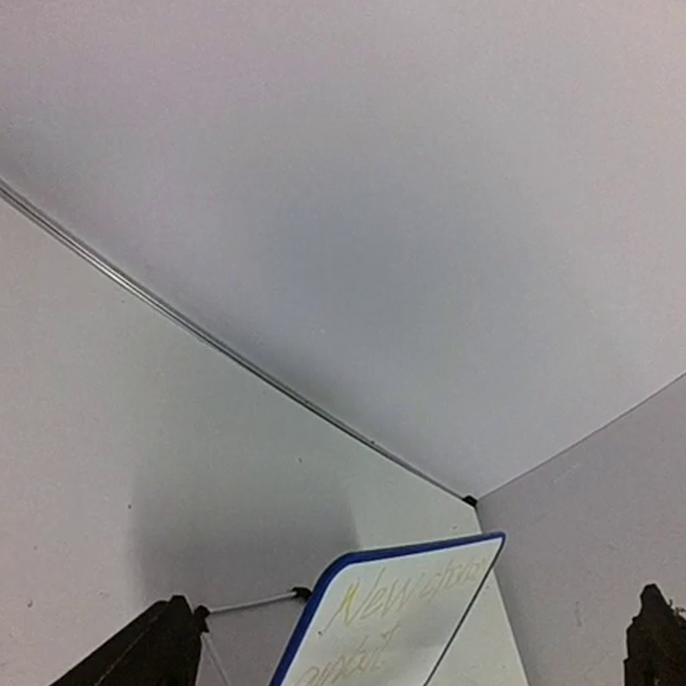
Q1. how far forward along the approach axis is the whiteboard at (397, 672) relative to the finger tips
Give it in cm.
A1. 21.1 cm.

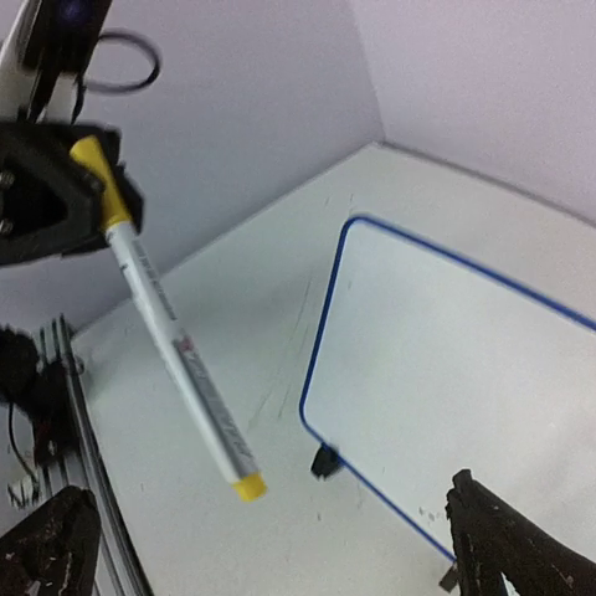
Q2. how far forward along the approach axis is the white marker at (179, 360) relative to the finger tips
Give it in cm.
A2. 4.4 cm.

